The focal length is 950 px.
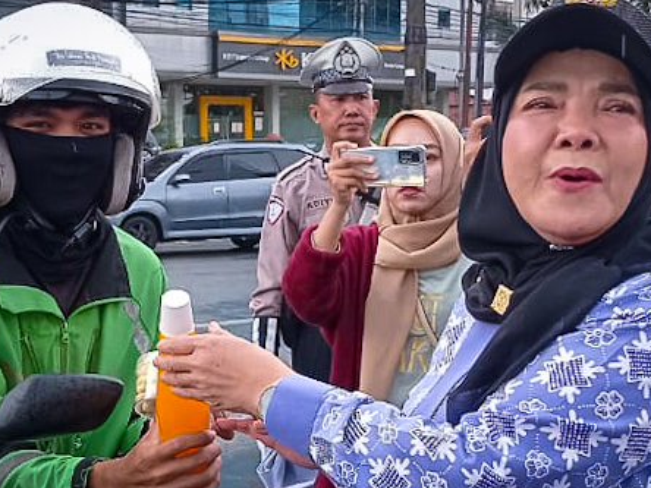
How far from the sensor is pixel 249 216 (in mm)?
14115

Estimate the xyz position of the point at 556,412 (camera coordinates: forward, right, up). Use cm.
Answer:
(125, 30, -22)

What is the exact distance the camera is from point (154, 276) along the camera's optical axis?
214 cm

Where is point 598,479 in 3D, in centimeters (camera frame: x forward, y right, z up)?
(125, 36, -31)

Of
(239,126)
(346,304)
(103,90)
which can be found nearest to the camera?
(103,90)

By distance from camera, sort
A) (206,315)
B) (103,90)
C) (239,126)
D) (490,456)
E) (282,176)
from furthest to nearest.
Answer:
1. (239,126)
2. (206,315)
3. (282,176)
4. (103,90)
5. (490,456)

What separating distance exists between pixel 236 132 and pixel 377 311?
3096 cm

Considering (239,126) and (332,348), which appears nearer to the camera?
(332,348)

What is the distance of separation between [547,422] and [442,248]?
5.67ft

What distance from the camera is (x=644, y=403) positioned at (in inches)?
48.7

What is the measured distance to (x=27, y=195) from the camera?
197 centimetres

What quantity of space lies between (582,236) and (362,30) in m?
35.7

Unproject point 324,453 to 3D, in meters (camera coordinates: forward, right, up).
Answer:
(1.36, 0.00, -0.30)

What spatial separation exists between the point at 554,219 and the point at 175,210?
41.1 ft

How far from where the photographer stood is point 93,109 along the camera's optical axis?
1.99m

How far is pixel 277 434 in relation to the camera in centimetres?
140

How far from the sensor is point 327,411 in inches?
54.0

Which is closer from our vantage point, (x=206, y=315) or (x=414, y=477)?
(x=414, y=477)

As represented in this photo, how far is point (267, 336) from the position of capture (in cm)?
393

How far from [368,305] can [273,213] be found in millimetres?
1207

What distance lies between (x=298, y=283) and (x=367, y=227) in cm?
41

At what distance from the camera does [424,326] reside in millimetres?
2892
